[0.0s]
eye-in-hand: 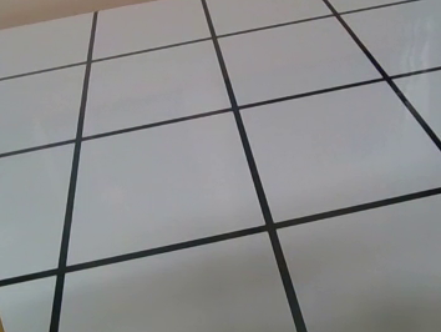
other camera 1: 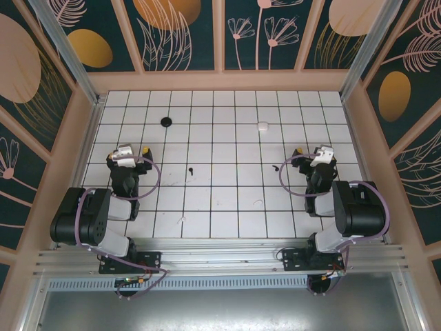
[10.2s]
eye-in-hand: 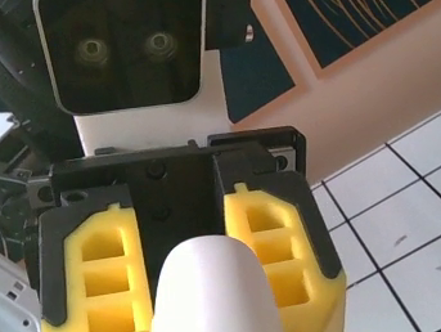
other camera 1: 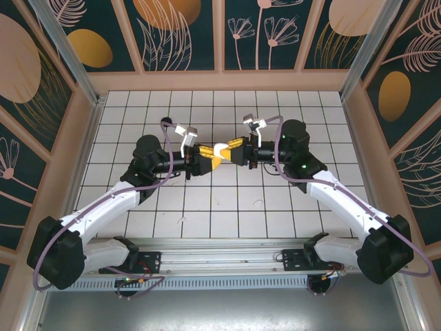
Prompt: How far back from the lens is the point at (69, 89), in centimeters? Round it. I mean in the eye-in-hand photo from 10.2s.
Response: 14

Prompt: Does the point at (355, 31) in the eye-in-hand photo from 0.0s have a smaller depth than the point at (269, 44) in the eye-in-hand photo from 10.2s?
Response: Yep.

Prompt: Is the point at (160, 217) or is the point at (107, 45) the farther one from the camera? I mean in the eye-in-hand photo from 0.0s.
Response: point at (107, 45)

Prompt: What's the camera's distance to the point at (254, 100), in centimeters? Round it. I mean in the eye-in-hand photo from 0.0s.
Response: 31

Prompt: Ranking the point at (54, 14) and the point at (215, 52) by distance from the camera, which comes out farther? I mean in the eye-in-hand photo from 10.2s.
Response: point at (215, 52)

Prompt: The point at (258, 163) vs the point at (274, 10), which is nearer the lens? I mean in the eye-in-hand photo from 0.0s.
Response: point at (258, 163)

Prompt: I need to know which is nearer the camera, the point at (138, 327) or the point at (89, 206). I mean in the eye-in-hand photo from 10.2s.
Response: point at (138, 327)

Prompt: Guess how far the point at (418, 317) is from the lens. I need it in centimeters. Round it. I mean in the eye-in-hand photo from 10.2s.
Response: 46

